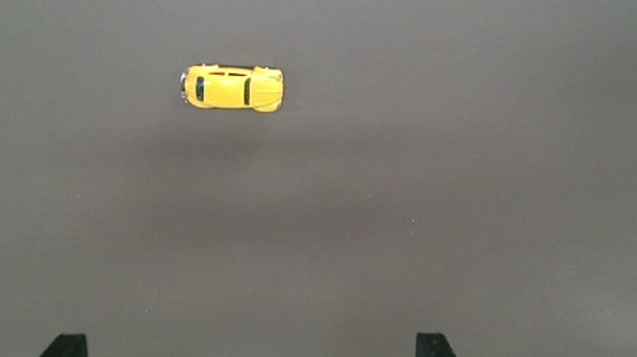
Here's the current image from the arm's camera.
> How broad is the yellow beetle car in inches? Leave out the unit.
1.8
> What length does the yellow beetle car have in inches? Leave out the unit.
4.3
